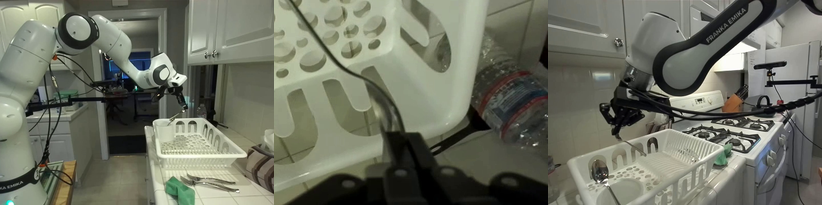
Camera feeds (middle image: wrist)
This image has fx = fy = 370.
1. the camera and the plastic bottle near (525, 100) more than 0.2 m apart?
yep
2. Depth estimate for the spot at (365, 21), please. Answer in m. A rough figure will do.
0.37
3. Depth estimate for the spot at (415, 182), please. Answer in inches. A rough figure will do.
5
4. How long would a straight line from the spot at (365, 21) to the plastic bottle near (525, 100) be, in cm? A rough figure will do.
17
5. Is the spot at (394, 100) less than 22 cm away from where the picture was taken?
nope
